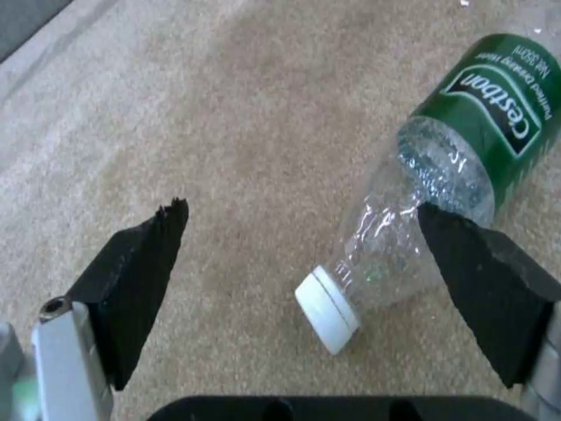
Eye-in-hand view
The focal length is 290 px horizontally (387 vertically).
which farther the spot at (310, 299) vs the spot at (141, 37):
spot at (141, 37)
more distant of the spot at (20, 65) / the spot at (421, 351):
spot at (20, 65)
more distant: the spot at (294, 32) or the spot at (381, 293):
spot at (294, 32)
